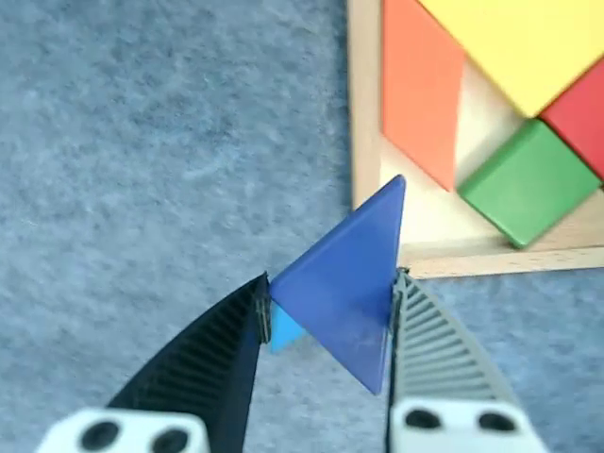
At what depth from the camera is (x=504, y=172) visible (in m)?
0.153

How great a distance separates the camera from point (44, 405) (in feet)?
0.695

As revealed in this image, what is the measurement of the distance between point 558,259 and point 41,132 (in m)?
0.202

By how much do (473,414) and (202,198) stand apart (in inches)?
4.87

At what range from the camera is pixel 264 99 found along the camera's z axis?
15.2 cm

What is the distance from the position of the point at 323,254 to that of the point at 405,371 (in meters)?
0.038

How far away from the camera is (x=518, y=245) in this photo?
165mm

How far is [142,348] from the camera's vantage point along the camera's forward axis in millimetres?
198

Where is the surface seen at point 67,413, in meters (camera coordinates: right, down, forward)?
(-0.117, 0.093, 0.214)

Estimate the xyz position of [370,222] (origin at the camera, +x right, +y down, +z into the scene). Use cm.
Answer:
(1.8, -0.1, 11.1)

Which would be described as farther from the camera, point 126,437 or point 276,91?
point 276,91

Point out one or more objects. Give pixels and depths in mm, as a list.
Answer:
- flat dark blue wooden triangle (347, 283): 118 mm

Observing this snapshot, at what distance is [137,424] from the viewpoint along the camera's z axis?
2.87 inches

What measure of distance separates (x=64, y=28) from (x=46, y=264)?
3.72 inches

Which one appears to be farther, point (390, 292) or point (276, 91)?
point (276, 91)

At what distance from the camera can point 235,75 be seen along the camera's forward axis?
0.149 metres

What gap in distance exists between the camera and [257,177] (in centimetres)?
16.4

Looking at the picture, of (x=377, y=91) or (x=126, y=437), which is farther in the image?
(x=377, y=91)
